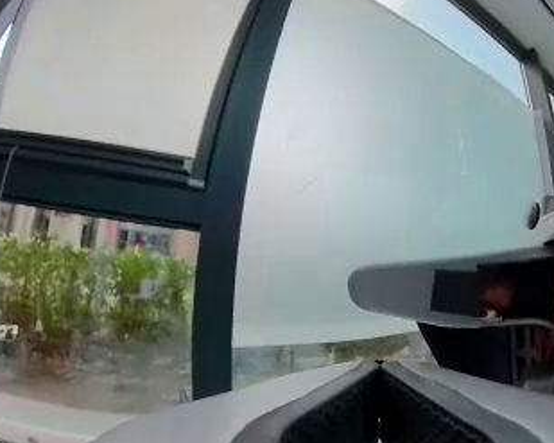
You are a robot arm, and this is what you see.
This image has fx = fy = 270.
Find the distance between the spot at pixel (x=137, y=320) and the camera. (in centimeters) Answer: 59.3
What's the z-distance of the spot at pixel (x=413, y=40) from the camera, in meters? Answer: 0.894
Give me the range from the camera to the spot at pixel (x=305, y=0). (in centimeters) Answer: 79.4
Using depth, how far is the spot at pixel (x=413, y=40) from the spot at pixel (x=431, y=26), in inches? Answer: 8.6
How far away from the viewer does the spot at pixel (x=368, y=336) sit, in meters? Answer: 0.675
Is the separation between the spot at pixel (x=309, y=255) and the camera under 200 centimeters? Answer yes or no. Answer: yes
